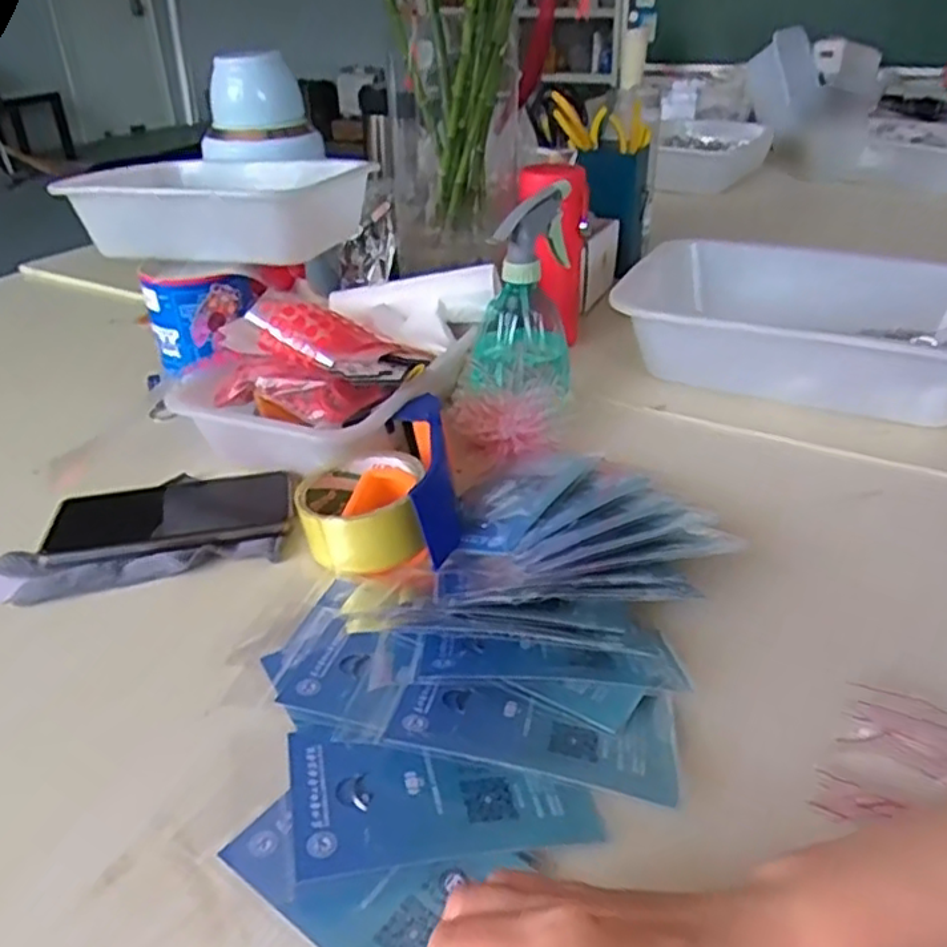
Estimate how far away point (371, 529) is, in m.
0.51
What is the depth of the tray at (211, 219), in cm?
69.5
